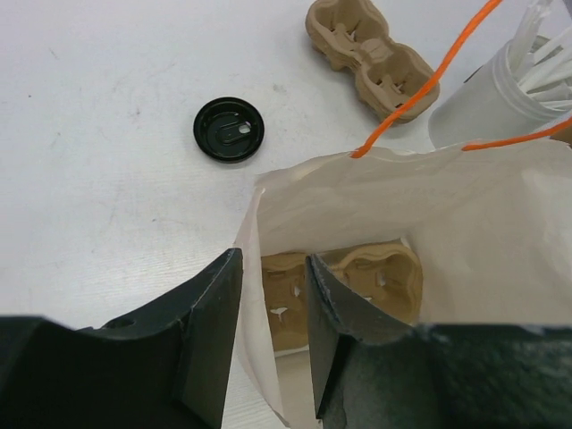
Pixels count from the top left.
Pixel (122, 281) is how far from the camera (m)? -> 0.395
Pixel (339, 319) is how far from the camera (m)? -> 0.078
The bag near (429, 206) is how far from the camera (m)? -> 0.323
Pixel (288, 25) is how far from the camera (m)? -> 0.540
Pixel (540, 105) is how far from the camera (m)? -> 0.391
